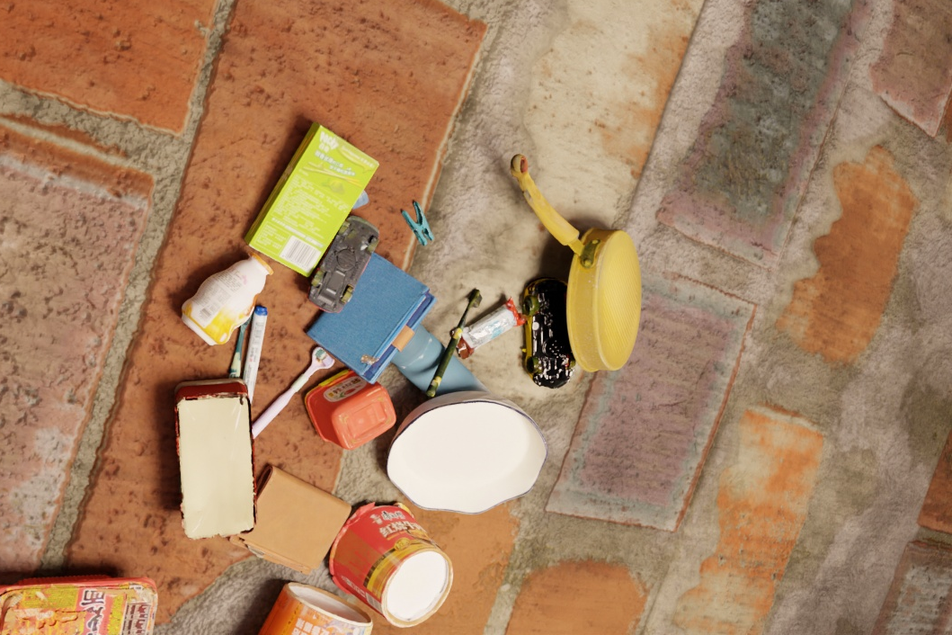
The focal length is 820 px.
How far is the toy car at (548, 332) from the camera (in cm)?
113.9
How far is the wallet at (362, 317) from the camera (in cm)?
98.6
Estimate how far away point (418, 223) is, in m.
1.021
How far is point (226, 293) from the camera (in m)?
0.880
